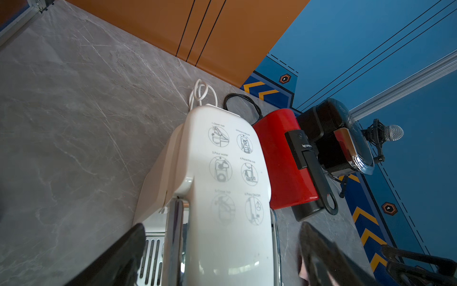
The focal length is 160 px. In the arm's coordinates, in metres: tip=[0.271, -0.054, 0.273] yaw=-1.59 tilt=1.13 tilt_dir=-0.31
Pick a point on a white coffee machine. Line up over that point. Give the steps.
White coffee machine: at (203, 212)
Spot straight below the gripper: (207, 234)
Error right in the image ≈ -0.004 m
Error up in the image ≈ 0.013 m
Image right, in the arm's axes = (cos(yaw), sin(yaw)) = (cos(-1.59), sin(-1.59)) = (-0.019, -1.000)
Image up, in the arm's axes = (-sin(yaw), cos(yaw)) = (1.000, -0.019)
Move = error right × image right + error up × image up = -0.004 × (-0.019, -1.000) + 0.013 × (1.000, -0.019) = (0.013, 0.004) m
Goal = tip + move = (0.271, -0.054) + (0.013, 0.004) = (0.284, -0.050) m
Distance to move = √(0.013² + 0.004²) = 0.014 m
Already lined up (within 0.02 m)? 0.014 < 0.02, so yes
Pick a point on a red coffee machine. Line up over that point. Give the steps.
Red coffee machine: at (300, 187)
Spot straight below the gripper: (207, 234)
Error right in the image ≈ 0.210 m
Error up in the image ≈ 0.082 m
Image right, in the arm's axes = (cos(yaw), sin(yaw)) = (cos(-1.59), sin(-1.59)) = (-0.019, -1.000)
Image up, in the arm's axes = (-sin(yaw), cos(yaw)) = (1.000, -0.019)
Move = error right × image right + error up × image up = 0.210 × (-0.019, -1.000) + 0.082 × (1.000, -0.019) = (0.078, -0.212) m
Goal = tip + move = (0.271, -0.054) + (0.078, -0.212) = (0.349, -0.266) m
Distance to move = √(0.078² + (-0.212)²) = 0.226 m
Already lined up (within 0.02 m)? 0.226 ≥ 0.02, so no
